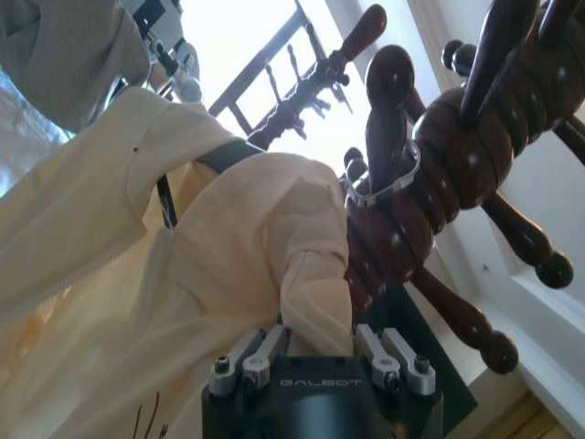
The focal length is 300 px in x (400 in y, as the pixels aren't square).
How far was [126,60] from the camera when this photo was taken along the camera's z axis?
116.4 centimetres

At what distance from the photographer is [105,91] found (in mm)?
1101

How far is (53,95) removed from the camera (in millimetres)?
988

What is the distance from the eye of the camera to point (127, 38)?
1.148m
